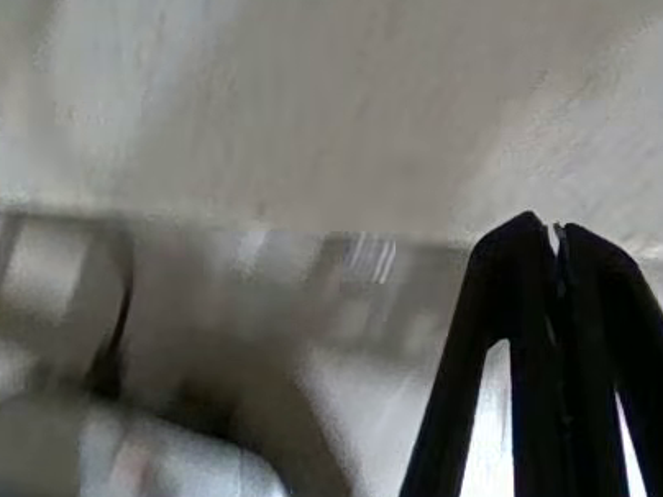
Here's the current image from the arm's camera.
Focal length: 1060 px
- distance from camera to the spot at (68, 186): 13.2 inches
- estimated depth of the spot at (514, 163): 12.3 inches
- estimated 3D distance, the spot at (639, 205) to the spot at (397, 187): 2.8 inches
